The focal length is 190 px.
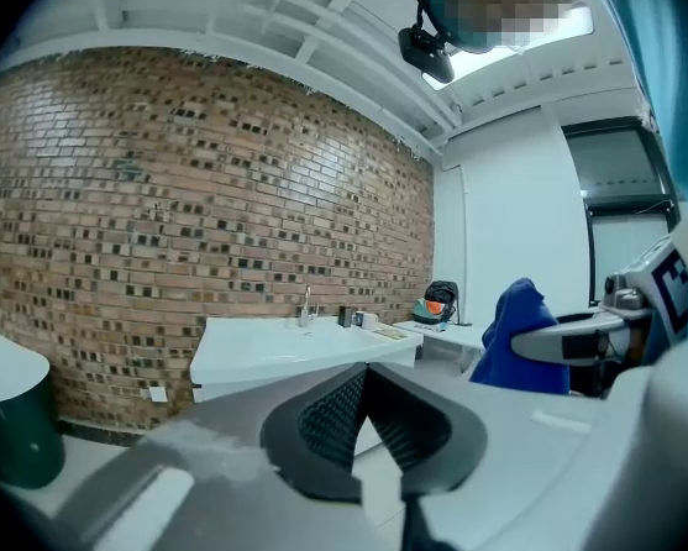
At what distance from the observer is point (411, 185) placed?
1611 millimetres

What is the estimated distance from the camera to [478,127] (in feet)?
4.29

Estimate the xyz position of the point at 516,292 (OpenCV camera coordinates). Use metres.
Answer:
(0.165, 0.017, 0.137)

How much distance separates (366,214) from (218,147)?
103.9 centimetres

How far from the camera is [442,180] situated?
67.47 inches

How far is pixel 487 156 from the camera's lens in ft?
4.21

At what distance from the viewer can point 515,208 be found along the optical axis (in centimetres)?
112.6

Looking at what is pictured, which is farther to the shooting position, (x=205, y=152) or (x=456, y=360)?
(x=456, y=360)

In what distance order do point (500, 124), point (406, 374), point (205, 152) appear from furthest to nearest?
point (500, 124) → point (205, 152) → point (406, 374)

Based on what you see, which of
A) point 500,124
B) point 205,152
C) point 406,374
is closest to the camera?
point 406,374

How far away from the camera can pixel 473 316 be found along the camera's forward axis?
1421 millimetres

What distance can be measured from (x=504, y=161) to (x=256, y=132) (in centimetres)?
196.5

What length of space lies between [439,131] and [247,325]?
94.81 inches

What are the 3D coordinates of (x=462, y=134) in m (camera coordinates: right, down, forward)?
(1.237, -1.520, 1.468)

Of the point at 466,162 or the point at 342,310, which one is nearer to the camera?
the point at 342,310

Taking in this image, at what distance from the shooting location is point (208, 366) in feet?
1.47

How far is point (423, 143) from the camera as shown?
5.426 ft

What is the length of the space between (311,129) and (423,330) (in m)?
1.61

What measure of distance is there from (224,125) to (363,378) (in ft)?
4.40

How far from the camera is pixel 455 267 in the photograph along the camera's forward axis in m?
1.61

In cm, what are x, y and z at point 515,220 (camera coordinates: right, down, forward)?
(139.1, -44.7, 113.5)

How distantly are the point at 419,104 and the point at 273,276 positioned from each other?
1781mm
